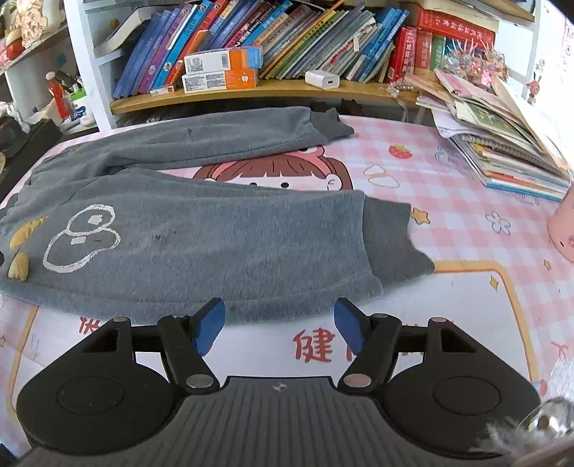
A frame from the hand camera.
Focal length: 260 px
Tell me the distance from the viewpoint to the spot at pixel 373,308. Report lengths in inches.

7.8 inches

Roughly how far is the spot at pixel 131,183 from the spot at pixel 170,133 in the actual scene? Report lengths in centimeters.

12.7 centimeters

